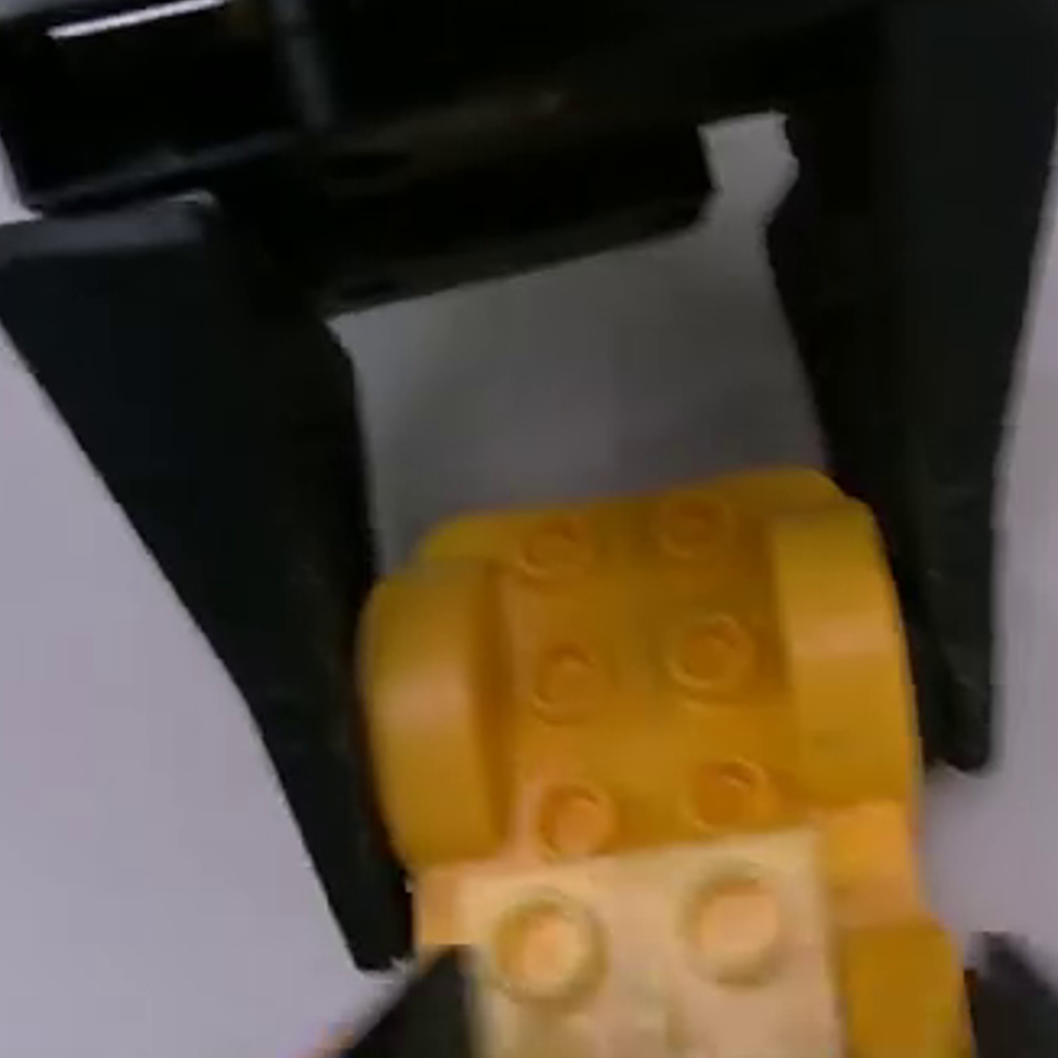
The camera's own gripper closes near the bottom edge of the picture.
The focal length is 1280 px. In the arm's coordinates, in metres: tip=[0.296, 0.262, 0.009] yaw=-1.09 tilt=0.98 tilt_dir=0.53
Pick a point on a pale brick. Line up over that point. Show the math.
Pale brick: at (670, 1053)
Where the gripper would land: (739, 1029)
Error right in the image ≈ -0.006 m
Error up in the image ≈ -0.001 m
Image right, in the arm's axes = (cos(yaw), sin(yaw)) = (cos(-1.09), sin(-1.09)) = (0.462, -0.887)
Image up, in the arm's axes = (-sin(yaw), cos(yaw)) = (0.887, 0.462)
Move = error right × image right + error up × image up = -0.006 × (0.462, -0.887) + (-0.001) × (0.887, 0.462) = (-0.004, 0.005) m
Goal = tip + move = (0.296, 0.262) + (-0.004, 0.005) = (0.292, 0.267) m
Length of the move = √((-0.004)² + 0.005²) = 0.006 m
Lined up to begin with (within 0.02 m)? 0.006 < 0.02, so yes
